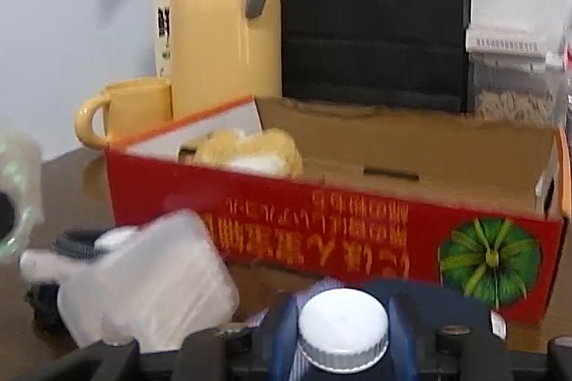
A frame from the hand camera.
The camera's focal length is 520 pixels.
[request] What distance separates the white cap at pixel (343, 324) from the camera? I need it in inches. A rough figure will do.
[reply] Around 5 inches.
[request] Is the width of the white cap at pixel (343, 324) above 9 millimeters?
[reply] Yes.
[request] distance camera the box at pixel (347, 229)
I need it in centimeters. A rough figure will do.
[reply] Estimated at 31 centimeters.
